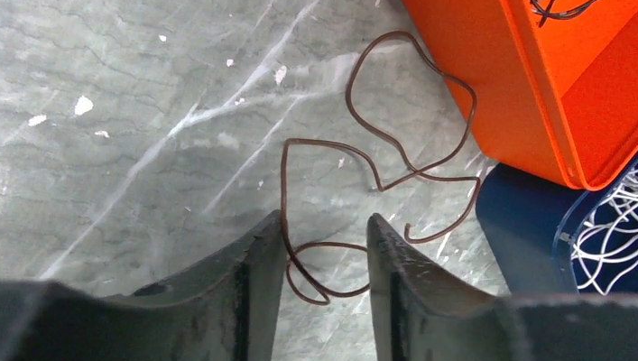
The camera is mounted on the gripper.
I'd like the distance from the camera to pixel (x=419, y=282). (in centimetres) approx. 8.1 cm
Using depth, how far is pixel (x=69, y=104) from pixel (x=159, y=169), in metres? approx. 0.034 m
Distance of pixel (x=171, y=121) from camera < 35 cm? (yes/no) yes
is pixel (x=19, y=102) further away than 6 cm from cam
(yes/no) yes
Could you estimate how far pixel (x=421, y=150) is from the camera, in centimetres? approx. 19.8 cm
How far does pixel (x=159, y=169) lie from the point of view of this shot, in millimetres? approx. 144 mm
